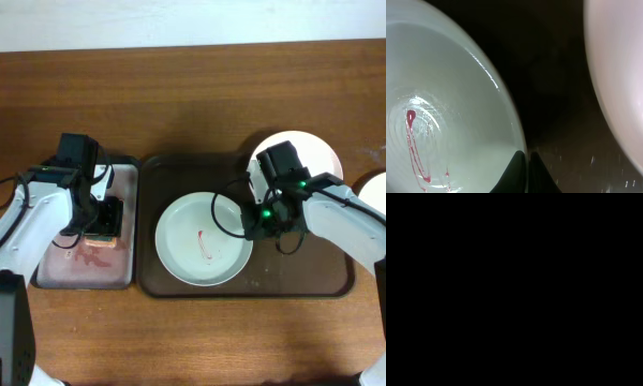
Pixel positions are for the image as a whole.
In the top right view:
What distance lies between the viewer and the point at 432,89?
0.391ft

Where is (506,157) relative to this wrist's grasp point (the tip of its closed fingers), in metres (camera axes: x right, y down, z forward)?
(-0.011, 0.005, 0.018)

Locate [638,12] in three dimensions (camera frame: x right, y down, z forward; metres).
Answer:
(0.055, -0.037, 0.072)

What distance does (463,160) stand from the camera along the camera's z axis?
0.12 metres

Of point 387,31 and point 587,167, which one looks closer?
point 587,167

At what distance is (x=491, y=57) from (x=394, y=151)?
0.370ft

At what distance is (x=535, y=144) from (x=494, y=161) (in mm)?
30

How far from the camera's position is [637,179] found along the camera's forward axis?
9.0 cm

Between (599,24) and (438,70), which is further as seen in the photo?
(438,70)

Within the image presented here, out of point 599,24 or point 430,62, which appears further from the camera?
point 430,62

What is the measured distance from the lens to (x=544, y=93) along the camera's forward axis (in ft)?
0.32

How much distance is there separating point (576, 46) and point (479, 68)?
0.06m

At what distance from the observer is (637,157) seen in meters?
0.09

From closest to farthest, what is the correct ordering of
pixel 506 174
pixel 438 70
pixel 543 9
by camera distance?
1. pixel 506 174
2. pixel 543 9
3. pixel 438 70

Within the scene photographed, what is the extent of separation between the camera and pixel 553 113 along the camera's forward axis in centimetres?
9.9

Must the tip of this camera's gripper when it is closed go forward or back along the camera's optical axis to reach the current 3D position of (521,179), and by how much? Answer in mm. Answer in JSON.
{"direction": "back", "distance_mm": 26}

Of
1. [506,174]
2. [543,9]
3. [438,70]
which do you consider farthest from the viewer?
[438,70]

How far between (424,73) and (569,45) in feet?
0.30

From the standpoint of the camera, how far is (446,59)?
0.11 meters

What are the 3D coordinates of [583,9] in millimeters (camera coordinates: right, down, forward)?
(34, -42, 82)

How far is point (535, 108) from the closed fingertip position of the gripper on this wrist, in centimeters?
2.9

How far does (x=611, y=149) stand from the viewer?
9.2 centimetres

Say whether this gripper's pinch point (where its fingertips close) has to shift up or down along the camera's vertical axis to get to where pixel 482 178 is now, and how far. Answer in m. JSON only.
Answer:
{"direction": "down", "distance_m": 0.022}

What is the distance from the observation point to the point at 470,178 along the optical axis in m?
0.12

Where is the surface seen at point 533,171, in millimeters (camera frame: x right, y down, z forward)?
(8, 30, 70)

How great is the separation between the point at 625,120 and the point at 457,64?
0.10m
